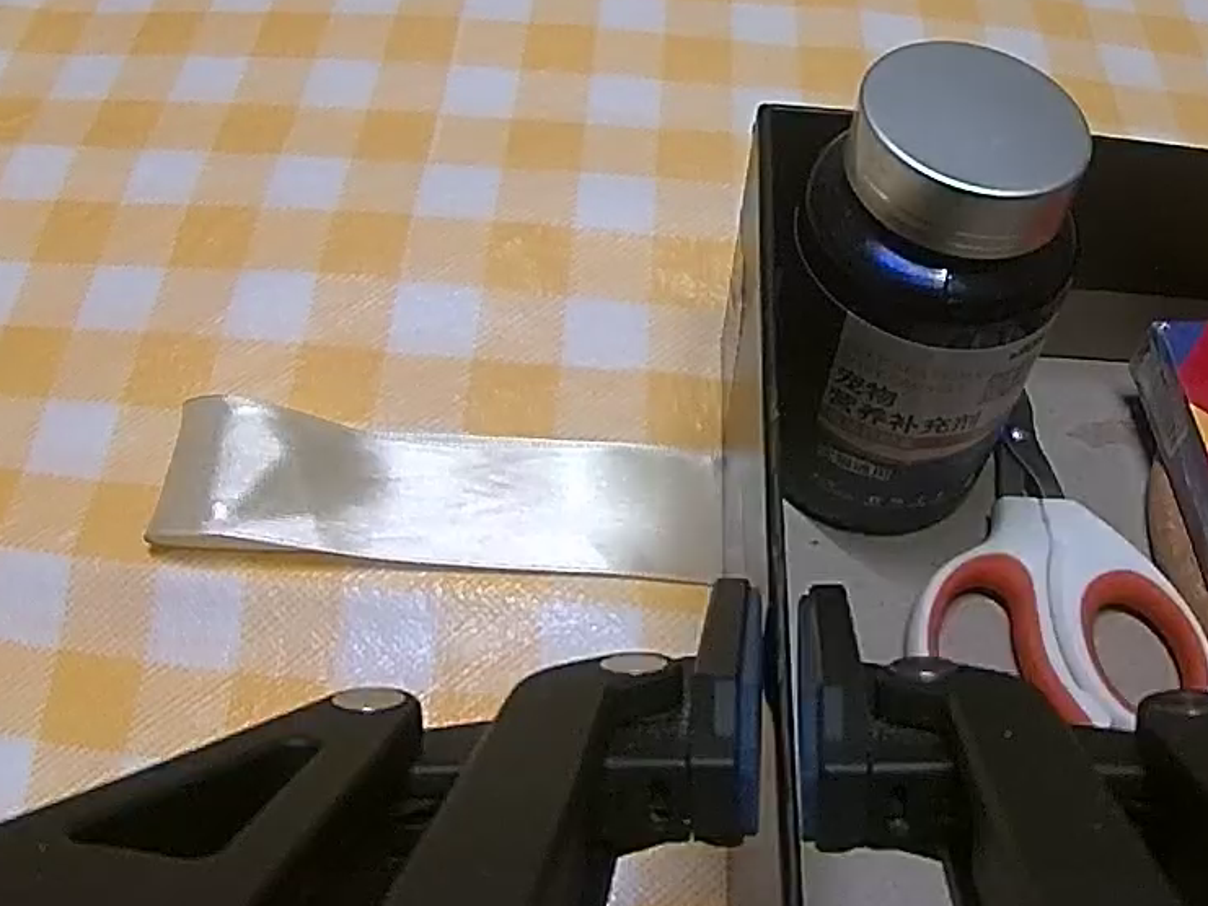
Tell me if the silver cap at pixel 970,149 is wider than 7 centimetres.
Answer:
nope
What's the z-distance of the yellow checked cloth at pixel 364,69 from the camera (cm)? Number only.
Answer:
32.3
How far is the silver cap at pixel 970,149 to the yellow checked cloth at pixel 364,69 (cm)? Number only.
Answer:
20.0
